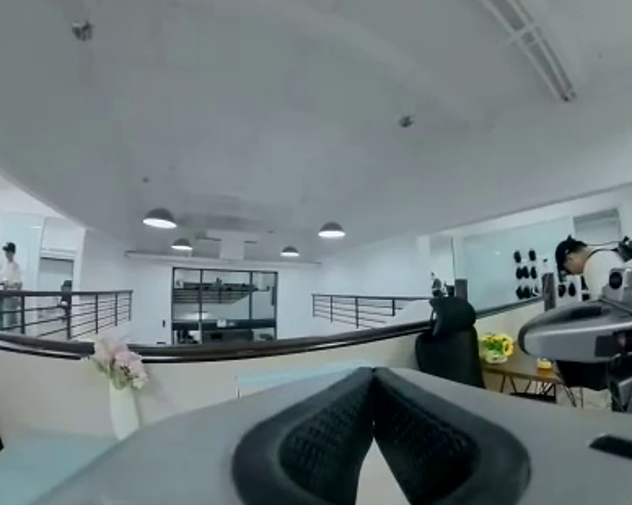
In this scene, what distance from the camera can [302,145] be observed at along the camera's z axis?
3.860m

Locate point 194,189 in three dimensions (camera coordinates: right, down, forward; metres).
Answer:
(-2.605, -1.300, 5.061)

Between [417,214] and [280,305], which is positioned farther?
[280,305]

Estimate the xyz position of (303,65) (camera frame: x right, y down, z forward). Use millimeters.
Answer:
(-225, -2105, 2413)

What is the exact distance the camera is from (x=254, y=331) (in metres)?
7.538

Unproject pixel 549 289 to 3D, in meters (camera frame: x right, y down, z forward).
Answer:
(2.751, 0.472, 2.085)

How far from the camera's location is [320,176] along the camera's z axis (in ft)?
15.555

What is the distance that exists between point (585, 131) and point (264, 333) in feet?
28.108

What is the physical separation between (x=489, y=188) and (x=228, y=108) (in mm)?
3811

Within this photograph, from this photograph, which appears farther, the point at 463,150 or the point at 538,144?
the point at 463,150

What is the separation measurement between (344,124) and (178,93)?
229.6cm

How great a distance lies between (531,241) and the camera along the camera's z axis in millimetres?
3629

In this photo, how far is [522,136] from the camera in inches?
93.16

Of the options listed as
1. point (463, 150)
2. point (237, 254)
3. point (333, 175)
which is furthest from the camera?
point (237, 254)

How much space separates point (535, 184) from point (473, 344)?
269.1 cm

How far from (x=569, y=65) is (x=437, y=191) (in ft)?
8.619

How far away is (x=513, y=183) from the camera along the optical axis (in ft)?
8.264

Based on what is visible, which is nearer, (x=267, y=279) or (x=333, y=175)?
(x=333, y=175)

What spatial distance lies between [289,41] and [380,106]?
145.2 centimetres

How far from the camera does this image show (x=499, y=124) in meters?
2.663

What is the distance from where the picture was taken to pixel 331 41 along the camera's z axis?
2048mm

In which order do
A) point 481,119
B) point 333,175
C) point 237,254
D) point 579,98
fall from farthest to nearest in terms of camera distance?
point 237,254, point 333,175, point 481,119, point 579,98

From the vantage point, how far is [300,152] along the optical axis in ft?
13.281
